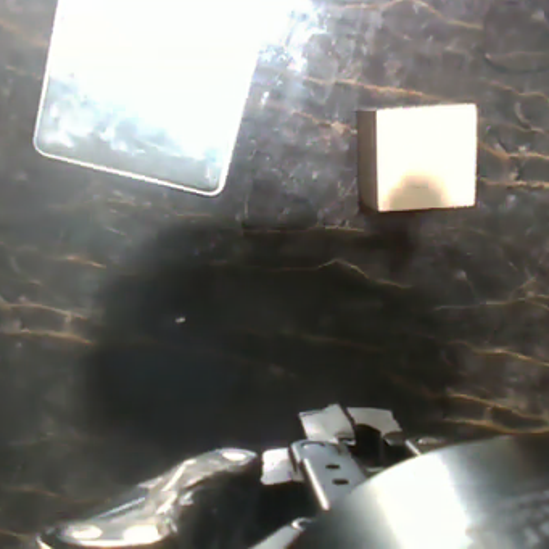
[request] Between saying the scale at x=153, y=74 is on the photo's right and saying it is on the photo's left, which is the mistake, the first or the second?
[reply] the first
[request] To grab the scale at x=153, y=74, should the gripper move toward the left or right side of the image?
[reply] left
